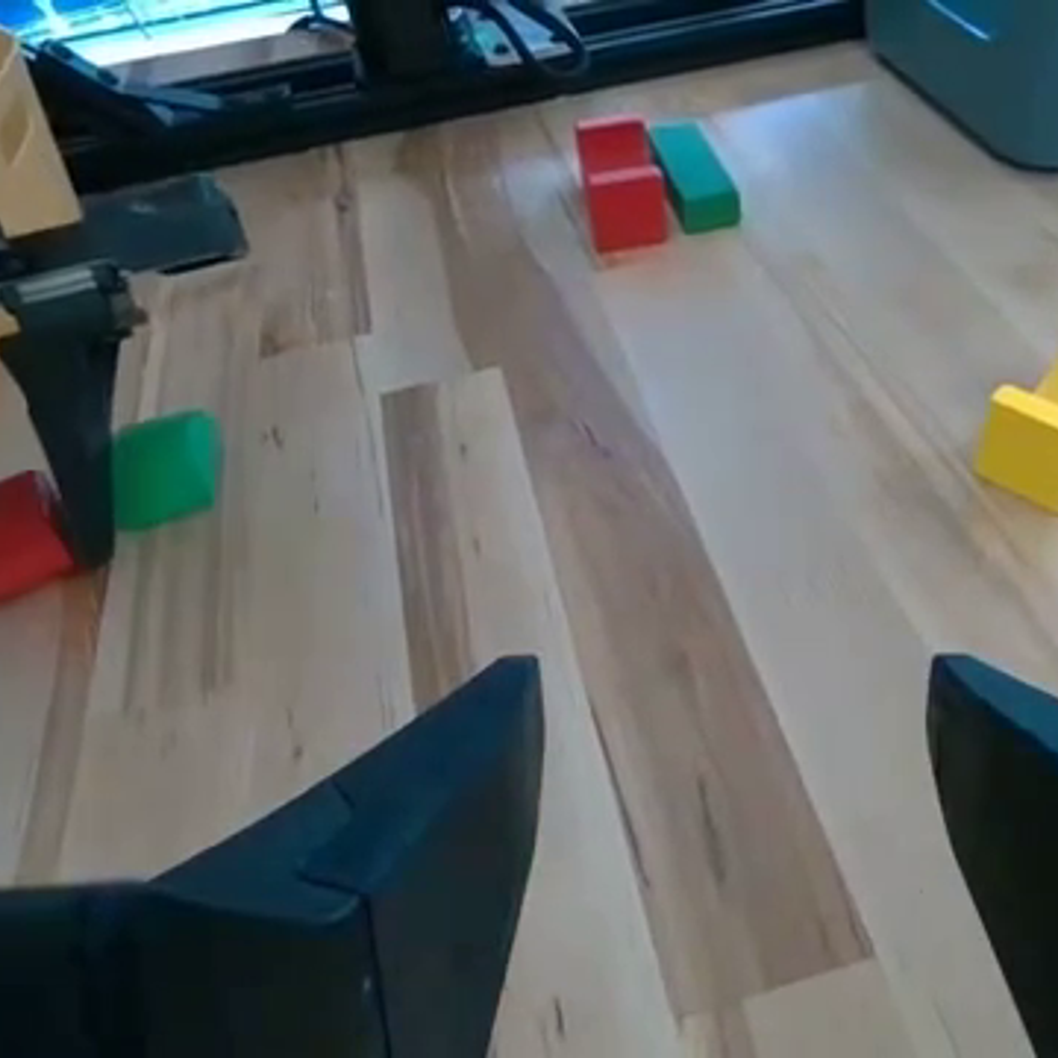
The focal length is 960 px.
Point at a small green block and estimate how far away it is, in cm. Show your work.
Pixel: (163, 465)
Edges: (163, 414), (170, 520)
Size in the image = √((170 - 163)² + (520 - 414)²) = 106 px
True size ≈ 3.5 cm
Depth = focal length × true size / size in the image = 960 × 3.5 / 106 = 31.7 cm
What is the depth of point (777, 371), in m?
0.330
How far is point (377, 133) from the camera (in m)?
0.488
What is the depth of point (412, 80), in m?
0.481
